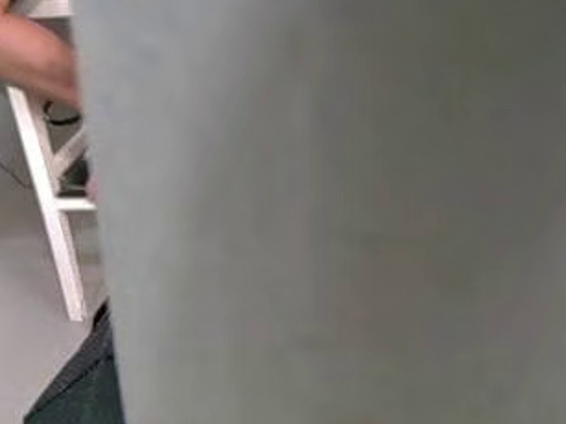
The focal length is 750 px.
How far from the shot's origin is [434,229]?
0.155ft

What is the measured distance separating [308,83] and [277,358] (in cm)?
2.0

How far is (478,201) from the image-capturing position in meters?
0.05

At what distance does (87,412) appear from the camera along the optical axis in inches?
2.80

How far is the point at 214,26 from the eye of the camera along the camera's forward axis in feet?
0.14

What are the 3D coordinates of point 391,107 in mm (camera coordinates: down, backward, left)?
(-6, -44, -6)

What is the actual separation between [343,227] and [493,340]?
0.51 inches

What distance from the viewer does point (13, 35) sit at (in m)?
1.03

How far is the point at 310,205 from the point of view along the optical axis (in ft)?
0.16

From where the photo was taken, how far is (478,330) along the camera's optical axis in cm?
5.0

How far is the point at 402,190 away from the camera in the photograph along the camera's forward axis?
46 millimetres

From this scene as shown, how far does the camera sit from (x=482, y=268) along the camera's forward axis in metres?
0.05

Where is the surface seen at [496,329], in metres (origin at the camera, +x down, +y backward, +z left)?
(0.008, -0.050, -0.014)

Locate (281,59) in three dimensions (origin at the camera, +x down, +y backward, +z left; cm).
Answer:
(-0.9, -4.4, 0.0)

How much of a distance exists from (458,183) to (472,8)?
11mm

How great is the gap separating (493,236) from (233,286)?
18 millimetres
